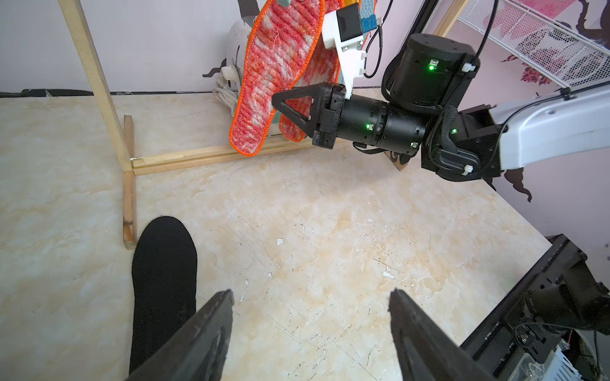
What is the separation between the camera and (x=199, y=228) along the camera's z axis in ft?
1.150

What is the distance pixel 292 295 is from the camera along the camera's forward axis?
0.328 meters

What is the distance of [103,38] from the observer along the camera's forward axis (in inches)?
17.39

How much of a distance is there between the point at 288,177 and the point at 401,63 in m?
0.295

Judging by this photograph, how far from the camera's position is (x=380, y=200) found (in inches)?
19.64

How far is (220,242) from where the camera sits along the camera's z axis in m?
0.346

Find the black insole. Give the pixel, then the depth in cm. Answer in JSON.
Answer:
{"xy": [164, 270], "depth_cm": 29.7}

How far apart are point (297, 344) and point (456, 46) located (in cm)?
38.4

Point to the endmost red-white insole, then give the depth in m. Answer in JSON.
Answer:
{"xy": [274, 72], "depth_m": 0.285}

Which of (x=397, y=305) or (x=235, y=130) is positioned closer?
(x=397, y=305)

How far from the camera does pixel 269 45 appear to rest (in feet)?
0.892

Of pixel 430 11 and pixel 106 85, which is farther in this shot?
pixel 430 11

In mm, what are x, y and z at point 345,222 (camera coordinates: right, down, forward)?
(79, 76, 435)

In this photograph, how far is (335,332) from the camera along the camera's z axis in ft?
1.030

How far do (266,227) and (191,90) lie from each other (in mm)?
452

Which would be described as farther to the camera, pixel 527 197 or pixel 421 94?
pixel 527 197

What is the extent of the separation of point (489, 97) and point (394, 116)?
649 mm

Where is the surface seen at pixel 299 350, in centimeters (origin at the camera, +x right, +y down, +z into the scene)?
(-1.1, 21.4, 28.9)

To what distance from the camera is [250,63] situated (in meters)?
0.286
